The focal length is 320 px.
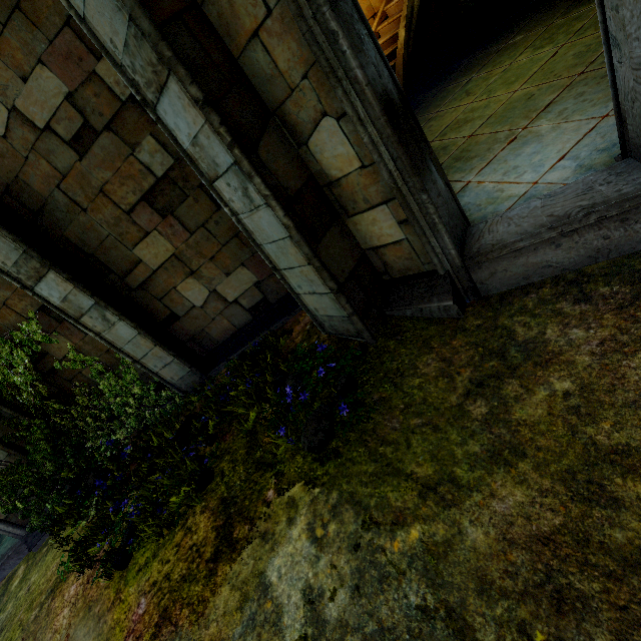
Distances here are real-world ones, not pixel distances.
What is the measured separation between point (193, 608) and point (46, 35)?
664 centimetres

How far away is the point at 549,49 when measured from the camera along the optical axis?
5930 mm

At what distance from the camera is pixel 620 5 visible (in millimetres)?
2166

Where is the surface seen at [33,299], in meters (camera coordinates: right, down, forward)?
(-5.15, -0.37, 5.75)

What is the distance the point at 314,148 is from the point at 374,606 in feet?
12.5

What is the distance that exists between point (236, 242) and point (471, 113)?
532 centimetres

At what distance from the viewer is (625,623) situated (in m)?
1.62

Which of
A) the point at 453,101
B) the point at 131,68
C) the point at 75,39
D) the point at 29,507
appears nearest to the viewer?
the point at 131,68

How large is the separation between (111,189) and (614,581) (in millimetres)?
6584

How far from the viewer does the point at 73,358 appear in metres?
6.35

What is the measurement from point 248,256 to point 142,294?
2097 millimetres

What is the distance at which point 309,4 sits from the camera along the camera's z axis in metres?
2.28

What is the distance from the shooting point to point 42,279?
5000 mm

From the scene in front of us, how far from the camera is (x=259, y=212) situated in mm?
3312

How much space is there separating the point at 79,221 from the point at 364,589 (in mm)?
6053

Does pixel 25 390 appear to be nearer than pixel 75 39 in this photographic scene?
No

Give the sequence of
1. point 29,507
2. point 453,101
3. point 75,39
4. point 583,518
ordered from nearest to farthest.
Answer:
1. point 583,518
2. point 75,39
3. point 29,507
4. point 453,101

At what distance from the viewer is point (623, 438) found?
6.90 ft

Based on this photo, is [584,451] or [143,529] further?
[143,529]

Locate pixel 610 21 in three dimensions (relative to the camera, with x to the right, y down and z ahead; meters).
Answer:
(2.11, -2.17, 2.33)

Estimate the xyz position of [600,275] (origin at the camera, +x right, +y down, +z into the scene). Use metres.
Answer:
(2.60, -0.41, 2.98)

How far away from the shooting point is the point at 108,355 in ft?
21.1

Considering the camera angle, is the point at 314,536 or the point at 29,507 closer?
the point at 314,536
